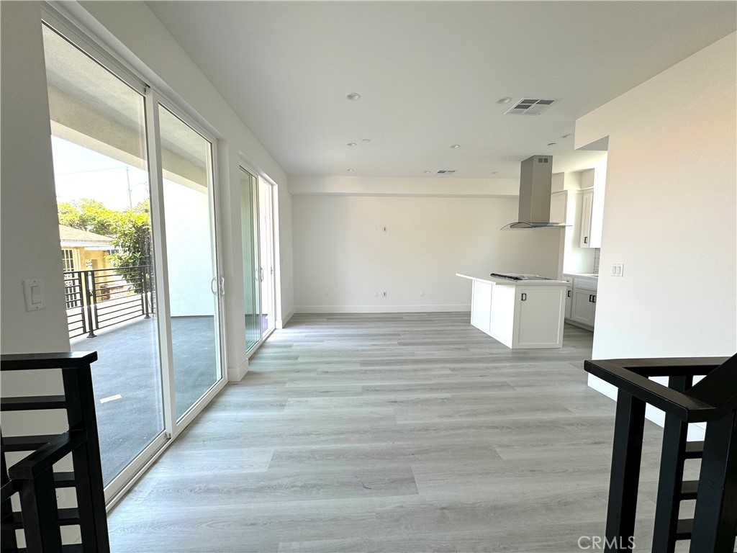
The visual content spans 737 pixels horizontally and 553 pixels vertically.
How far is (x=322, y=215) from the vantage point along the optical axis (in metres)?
6.29

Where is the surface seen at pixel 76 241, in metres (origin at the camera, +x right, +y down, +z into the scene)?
(-1.40, -0.17, 1.44)

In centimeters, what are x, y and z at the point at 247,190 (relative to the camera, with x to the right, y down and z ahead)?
(-152, -108, 377)

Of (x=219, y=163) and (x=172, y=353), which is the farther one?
(x=219, y=163)

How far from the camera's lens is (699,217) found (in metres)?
2.09

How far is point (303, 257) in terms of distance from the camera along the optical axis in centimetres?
636

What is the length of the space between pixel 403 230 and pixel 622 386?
581 cm

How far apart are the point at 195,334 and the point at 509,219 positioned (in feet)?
20.5

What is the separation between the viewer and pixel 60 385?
1.20 m

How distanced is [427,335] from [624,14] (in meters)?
3.95

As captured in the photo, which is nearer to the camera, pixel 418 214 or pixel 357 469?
pixel 357 469

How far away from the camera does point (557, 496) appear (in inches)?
64.7

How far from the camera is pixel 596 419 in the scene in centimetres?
239

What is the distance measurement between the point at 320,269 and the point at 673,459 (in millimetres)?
6009

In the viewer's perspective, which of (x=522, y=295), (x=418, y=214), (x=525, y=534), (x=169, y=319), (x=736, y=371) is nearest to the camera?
(x=736, y=371)

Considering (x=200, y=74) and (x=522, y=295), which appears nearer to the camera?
(x=200, y=74)

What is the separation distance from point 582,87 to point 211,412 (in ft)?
13.5

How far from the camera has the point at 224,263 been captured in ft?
9.49

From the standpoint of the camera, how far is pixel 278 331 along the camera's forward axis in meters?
4.97

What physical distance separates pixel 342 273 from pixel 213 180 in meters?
3.84

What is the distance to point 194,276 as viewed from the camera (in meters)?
2.49

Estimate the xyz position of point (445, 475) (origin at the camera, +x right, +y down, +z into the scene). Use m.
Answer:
(0.46, 1.19, 1.79)

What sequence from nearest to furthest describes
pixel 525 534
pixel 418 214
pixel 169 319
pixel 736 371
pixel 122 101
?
pixel 736 371 → pixel 525 534 → pixel 122 101 → pixel 169 319 → pixel 418 214
